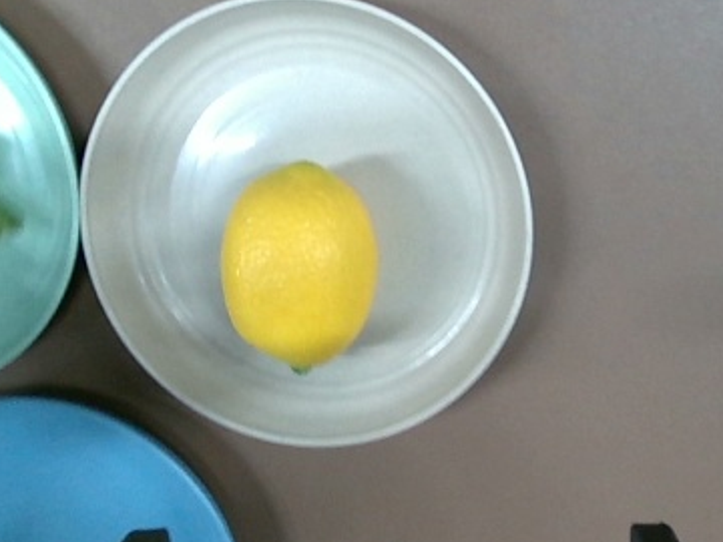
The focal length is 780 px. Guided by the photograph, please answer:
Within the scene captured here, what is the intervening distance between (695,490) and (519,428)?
87 mm

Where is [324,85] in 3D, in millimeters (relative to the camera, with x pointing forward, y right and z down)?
(336, -15, -80)

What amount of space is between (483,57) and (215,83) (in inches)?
4.54

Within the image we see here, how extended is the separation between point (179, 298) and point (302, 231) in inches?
3.96

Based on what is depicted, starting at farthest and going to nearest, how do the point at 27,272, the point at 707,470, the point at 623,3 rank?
1. the point at 27,272
2. the point at 707,470
3. the point at 623,3

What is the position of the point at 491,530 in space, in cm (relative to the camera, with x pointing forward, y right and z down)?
(37.2, 6.3, 12.5)

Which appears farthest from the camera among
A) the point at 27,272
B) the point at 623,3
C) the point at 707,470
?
the point at 27,272

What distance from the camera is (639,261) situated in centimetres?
32.9

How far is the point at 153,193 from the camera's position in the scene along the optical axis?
0.361 metres

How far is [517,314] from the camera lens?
12.74 inches

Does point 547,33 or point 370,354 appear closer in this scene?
point 547,33

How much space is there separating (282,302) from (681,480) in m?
0.202

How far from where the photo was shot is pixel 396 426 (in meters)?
0.346

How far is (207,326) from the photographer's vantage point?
37.2 cm

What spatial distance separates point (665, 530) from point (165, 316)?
27.5 cm

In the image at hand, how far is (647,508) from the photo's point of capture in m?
0.353

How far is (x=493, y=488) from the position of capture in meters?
0.367

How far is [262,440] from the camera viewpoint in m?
0.388

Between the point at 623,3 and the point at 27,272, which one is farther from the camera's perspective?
the point at 27,272

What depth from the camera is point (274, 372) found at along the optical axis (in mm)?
368

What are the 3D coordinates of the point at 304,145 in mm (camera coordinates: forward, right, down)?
(345, -24, -55)

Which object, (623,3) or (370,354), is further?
(370,354)

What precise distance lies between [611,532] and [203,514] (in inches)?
7.64
